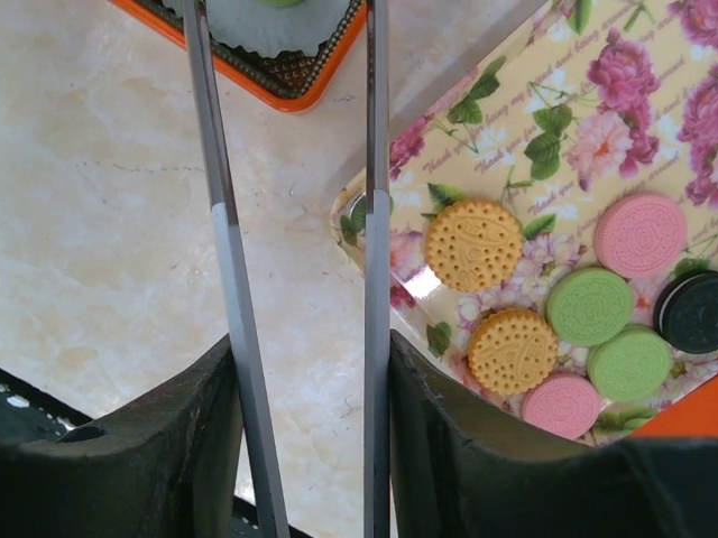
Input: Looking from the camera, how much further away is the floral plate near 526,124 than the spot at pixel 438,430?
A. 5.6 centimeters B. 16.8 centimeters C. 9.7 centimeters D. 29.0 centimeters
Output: B
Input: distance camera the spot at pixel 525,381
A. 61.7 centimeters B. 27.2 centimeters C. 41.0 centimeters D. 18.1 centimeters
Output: B
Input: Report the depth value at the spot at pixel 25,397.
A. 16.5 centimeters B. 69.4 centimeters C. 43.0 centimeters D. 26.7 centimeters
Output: D
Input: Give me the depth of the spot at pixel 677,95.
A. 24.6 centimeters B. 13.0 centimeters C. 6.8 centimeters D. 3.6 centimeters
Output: A
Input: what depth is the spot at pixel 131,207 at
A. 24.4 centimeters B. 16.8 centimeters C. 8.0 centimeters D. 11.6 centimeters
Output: A
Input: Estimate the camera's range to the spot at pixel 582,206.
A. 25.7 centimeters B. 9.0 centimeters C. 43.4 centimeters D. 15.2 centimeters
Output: A
